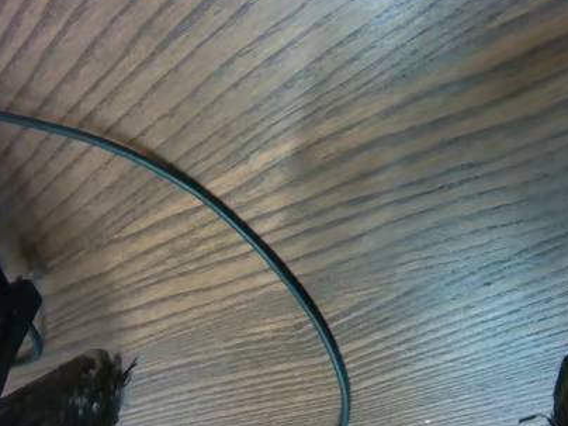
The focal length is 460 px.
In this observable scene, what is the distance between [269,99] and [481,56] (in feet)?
0.24

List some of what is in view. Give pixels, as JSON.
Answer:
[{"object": "cable", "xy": [252, 241]}]

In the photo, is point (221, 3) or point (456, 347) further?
point (456, 347)

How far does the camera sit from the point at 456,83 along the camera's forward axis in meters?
0.14

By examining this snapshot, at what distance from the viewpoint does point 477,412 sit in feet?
0.62

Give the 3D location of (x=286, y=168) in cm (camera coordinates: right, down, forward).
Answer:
(0.1, -1.7, 17.2)

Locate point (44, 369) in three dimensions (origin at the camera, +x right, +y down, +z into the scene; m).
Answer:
(-0.141, 0.093, 0.290)

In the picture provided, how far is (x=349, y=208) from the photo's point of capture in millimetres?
170

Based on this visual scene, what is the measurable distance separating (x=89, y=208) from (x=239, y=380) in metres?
0.11

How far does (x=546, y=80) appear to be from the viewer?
12.7 cm

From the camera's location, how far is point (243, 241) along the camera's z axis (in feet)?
0.64

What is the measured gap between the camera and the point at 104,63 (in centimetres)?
18.2

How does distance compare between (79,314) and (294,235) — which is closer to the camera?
(294,235)

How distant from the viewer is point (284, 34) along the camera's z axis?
0.15 meters

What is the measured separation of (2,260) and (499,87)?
0.25m

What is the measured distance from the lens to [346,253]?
179 mm

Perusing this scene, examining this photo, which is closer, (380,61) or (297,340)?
(380,61)

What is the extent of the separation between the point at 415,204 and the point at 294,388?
11.6cm
